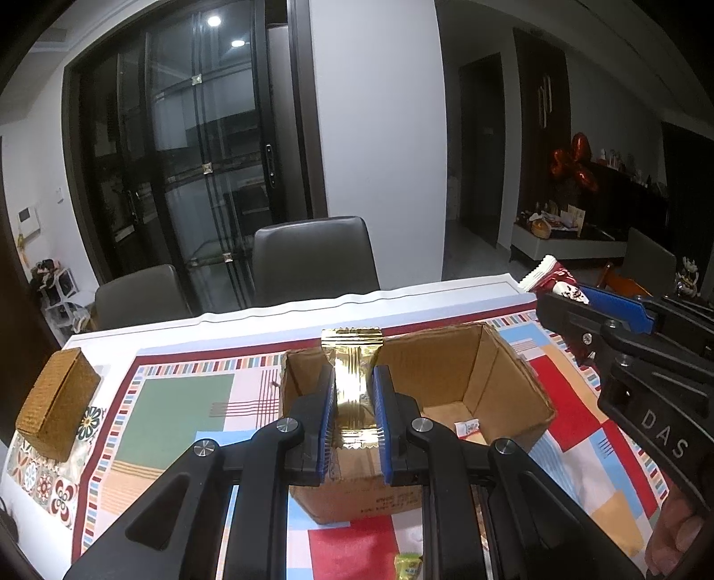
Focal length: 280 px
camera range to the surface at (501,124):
194.5 cm
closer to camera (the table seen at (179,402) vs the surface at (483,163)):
The table seen at (179,402)
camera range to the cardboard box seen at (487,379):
29.7 cm
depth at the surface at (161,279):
64.8 cm
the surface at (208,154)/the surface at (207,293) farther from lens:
The surface at (207,293)
